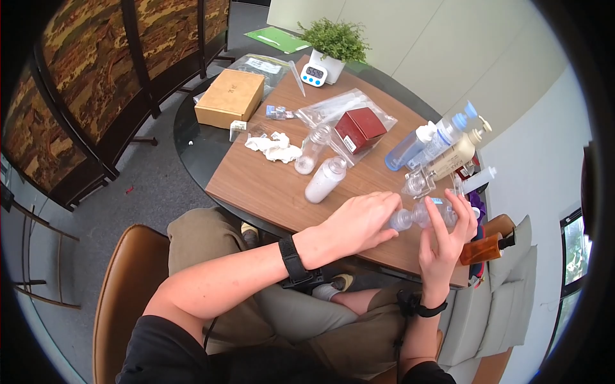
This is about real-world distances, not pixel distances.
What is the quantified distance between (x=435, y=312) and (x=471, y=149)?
383mm

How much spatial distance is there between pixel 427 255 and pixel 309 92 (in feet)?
1.555

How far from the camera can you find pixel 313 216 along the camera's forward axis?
0.353 m

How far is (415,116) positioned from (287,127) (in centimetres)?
57.2

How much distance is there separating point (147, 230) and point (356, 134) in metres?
0.510

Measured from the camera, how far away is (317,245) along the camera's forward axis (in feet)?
0.859

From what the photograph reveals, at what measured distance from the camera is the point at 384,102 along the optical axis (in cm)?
59.9

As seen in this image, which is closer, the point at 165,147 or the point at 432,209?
the point at 432,209

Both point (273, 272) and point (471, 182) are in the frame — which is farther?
point (471, 182)

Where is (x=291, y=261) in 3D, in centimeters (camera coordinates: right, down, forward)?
(-0.8, 9.1, 24.5)

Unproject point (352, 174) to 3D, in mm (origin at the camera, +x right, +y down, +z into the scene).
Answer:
(118, -36, 411)

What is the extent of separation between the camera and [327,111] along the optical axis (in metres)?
0.448

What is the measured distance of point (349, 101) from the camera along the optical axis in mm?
473

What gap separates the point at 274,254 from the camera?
0.261 m

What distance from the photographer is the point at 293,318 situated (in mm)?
516

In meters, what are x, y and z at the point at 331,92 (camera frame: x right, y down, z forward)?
(0.099, -0.290, 0.517)

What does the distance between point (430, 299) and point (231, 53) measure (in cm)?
221.4

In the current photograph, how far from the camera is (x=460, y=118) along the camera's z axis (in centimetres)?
29.3

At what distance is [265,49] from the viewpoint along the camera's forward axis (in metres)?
1.678

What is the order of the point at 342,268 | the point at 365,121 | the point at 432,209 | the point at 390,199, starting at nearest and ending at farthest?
the point at 432,209 < the point at 390,199 < the point at 365,121 < the point at 342,268

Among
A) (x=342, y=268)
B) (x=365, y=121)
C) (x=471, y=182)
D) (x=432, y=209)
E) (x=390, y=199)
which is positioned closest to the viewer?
(x=432, y=209)

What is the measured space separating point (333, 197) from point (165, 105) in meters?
1.390

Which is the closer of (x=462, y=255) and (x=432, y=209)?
(x=432, y=209)
